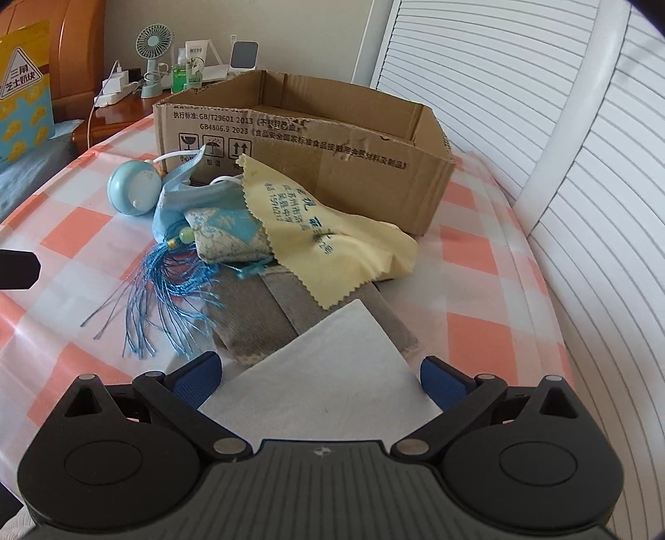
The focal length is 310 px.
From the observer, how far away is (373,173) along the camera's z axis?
218mm

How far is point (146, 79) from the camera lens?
0.56 metres

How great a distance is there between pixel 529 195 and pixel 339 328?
0.36 m

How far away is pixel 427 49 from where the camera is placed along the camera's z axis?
1.840 ft

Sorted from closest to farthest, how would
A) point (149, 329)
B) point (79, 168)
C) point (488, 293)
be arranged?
point (149, 329) < point (488, 293) < point (79, 168)

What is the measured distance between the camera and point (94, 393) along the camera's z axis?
2.76 inches

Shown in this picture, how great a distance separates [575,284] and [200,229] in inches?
15.52

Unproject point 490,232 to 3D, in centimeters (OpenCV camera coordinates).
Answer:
(17.5, -5.5, 29.3)

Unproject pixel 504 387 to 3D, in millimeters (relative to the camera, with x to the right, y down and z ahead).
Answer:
(58, 33, 84)

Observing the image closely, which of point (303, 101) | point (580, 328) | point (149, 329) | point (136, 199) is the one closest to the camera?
point (149, 329)

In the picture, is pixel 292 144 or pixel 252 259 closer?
pixel 252 259

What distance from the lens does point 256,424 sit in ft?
0.43

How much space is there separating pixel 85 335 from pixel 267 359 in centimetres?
11.3

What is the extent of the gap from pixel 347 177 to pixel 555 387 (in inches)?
7.71

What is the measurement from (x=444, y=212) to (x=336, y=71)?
83.2 centimetres

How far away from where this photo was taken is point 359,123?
407 mm

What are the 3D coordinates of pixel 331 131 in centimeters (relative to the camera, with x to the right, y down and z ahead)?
(0.5, -10.8, 19.9)

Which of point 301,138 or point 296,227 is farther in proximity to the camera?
point 301,138

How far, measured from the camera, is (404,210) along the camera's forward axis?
0.23 m

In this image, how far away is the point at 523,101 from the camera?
1.162ft

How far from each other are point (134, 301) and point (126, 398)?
106 millimetres

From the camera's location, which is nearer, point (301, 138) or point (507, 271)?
point (301, 138)

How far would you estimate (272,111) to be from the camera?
0.39 meters
